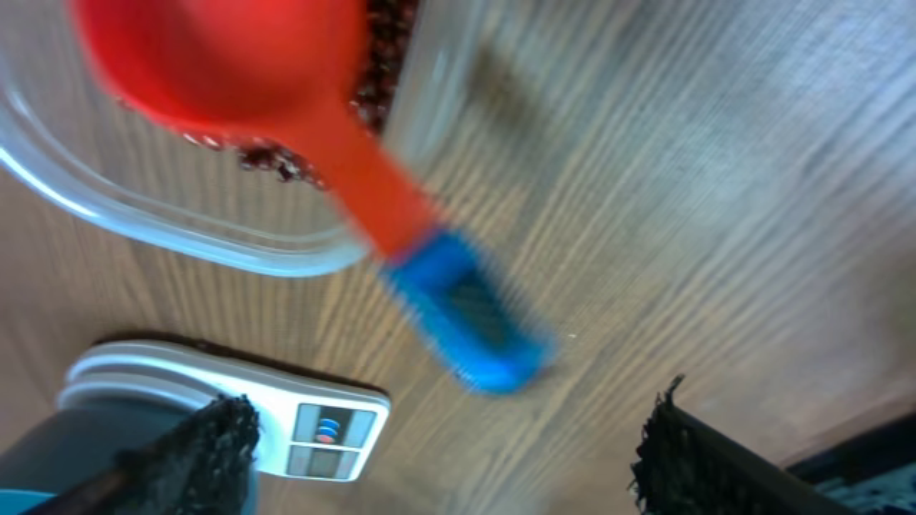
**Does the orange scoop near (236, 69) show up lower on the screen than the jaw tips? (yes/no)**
No.

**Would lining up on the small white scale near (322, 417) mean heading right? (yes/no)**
No.

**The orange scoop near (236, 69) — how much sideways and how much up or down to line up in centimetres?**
5.6 cm to the left; 6.5 cm up.

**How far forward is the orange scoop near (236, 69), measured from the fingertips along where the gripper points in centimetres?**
About 5.5 cm.

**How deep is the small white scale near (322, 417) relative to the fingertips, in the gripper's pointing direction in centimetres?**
About 17.9 cm.

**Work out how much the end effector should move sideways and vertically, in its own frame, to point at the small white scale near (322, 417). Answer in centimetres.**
9.5 cm to the left; 17.0 cm down.

